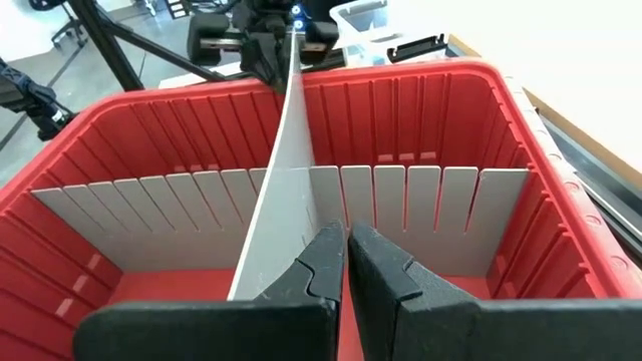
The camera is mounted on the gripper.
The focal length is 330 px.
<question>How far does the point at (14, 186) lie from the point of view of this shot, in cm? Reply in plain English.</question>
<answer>Seen from the camera, the point at (14, 186) lies at a depth of 35.5 centimeters.</answer>
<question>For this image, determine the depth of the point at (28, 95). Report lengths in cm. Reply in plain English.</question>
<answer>In this image, the depth of the point at (28, 95) is roughly 72.1 centimeters.</answer>
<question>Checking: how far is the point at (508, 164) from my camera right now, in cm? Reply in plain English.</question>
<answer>The camera sees the point at (508, 164) at a depth of 33.0 centimeters.</answer>
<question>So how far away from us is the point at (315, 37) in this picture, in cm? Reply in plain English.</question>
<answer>The depth of the point at (315, 37) is 43.1 centimeters.</answer>
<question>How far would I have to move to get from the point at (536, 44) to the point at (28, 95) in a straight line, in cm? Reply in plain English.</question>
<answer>The segment joining the point at (536, 44) and the point at (28, 95) has a length of 113.0 centimeters.</answer>
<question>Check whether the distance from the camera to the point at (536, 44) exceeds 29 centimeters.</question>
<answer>Yes</answer>
